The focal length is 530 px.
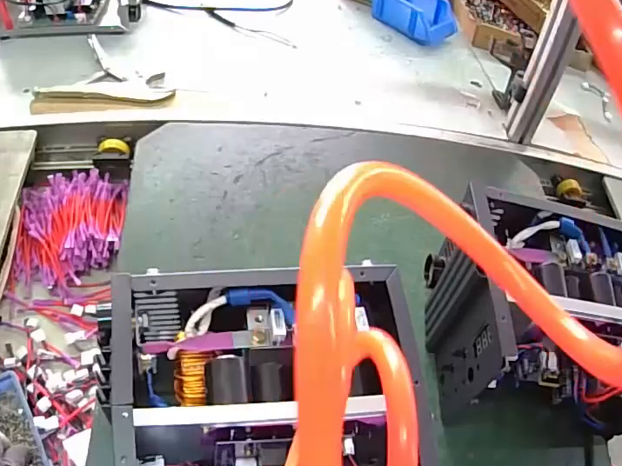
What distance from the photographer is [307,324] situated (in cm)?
9.7

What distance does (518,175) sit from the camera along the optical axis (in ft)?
2.53

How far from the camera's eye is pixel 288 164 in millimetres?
698

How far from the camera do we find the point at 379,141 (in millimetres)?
749

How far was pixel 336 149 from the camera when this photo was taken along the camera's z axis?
730 mm

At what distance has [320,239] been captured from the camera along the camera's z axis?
0.10 meters

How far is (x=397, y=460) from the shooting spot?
130mm

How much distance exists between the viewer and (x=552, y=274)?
48.0 cm
